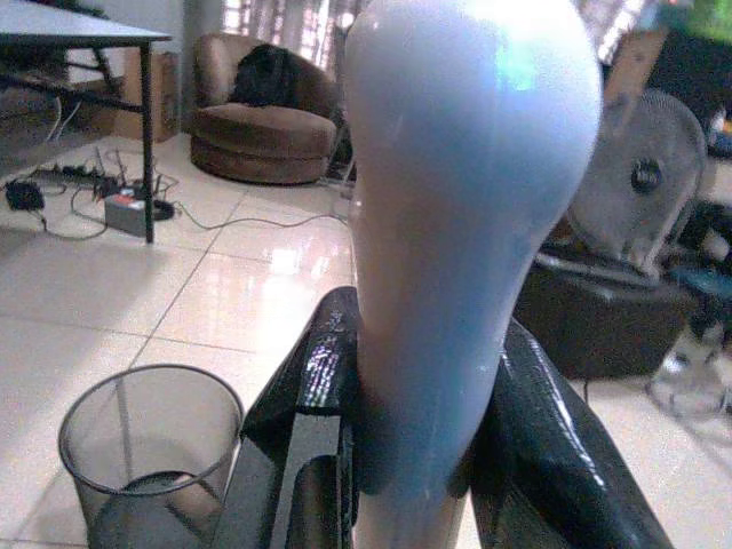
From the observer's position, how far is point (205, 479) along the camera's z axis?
61.4cm

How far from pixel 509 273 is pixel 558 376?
0.064 feet

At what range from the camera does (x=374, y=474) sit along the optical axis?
70mm

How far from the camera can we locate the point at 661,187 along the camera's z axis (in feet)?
3.98

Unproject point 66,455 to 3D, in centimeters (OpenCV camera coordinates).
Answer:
(-38.4, 23.1, 59.1)

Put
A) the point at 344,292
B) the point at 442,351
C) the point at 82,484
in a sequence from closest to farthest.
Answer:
the point at 442,351 < the point at 344,292 < the point at 82,484

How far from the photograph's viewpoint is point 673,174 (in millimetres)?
1207

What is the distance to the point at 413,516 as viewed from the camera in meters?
0.07

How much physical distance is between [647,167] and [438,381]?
1374mm

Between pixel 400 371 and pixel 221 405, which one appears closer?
pixel 400 371

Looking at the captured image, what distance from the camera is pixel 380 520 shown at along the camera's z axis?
0.07m

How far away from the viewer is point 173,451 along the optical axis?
2.542 feet

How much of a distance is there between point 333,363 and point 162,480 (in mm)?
866

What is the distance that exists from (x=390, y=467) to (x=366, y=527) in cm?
1.9

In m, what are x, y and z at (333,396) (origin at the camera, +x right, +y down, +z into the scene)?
(-0.004, 0.015, 0.057)

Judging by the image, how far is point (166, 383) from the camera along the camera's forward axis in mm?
715

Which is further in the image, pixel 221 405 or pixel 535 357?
pixel 221 405
